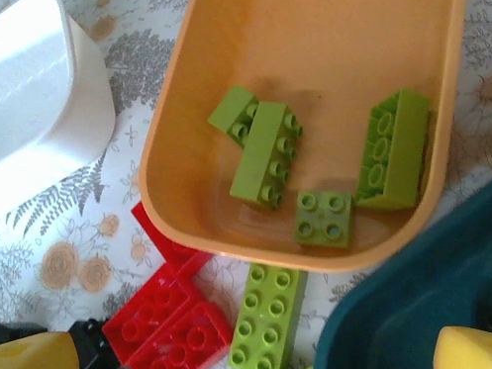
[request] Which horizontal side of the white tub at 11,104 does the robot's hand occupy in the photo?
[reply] Right.
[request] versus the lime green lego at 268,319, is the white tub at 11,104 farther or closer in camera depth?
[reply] Farther.
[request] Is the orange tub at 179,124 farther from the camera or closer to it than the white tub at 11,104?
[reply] Closer.
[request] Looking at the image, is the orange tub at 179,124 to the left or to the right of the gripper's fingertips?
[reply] Left.
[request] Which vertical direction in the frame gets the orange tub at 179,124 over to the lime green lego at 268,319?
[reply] Down.
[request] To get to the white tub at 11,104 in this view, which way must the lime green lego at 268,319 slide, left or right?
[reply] Left.
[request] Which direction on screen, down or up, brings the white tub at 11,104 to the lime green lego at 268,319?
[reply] Down.
